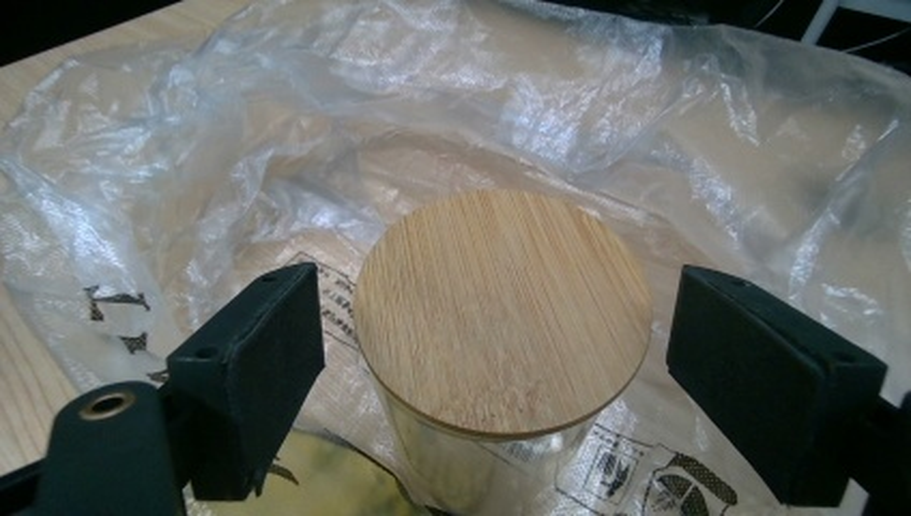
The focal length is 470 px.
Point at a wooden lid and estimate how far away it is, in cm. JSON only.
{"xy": [503, 302], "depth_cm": 10.4}
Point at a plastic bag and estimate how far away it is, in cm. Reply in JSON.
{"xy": [220, 162], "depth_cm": 20.7}
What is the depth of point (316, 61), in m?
0.207
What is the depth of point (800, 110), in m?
0.134
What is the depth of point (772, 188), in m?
0.138
